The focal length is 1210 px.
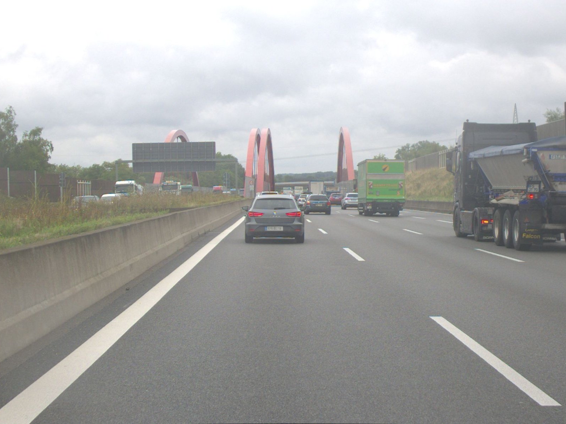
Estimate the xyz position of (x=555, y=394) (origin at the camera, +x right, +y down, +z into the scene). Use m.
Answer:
(2.06, 1.37, 9.16)

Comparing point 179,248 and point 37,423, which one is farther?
point 179,248

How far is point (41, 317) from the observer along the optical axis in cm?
1210

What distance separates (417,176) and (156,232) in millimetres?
55496

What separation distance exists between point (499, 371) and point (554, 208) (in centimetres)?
2030

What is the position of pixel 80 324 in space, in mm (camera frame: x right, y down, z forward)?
(-2303, 1273, 13807)

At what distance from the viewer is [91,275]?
51.3 ft

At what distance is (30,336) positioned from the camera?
37.7 ft

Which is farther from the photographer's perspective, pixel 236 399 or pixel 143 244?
pixel 143 244

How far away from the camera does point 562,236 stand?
30.0 metres

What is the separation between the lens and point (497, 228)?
3580 centimetres

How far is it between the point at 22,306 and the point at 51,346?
1.78ft

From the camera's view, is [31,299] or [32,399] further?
[31,299]

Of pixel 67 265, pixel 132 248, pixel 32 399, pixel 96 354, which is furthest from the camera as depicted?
pixel 132 248

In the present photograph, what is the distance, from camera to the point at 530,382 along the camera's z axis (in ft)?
31.9

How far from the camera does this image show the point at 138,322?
13.9 meters

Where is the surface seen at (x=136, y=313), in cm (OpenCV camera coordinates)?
(-180, 124, 1491)

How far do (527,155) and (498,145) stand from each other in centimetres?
724

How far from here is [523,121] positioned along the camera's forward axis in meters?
39.5

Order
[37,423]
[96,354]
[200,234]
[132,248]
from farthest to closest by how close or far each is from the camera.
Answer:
[200,234] → [132,248] → [96,354] → [37,423]

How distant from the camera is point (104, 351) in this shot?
37.6 feet

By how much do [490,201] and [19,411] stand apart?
32.3 metres

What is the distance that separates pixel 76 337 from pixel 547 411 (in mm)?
5874
